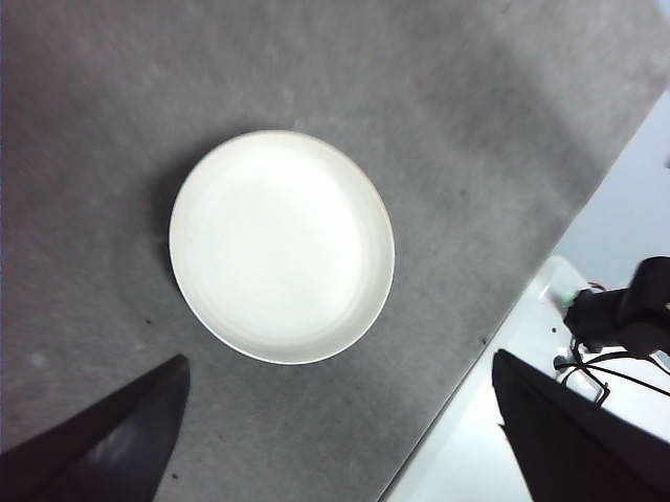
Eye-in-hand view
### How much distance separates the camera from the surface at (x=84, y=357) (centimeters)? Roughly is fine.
36

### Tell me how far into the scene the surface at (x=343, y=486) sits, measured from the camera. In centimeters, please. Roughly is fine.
42

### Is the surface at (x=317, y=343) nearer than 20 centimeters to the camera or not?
No.

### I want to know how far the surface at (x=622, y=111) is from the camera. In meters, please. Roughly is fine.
0.65

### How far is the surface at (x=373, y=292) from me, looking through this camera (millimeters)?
445

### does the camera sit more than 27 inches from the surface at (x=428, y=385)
No.

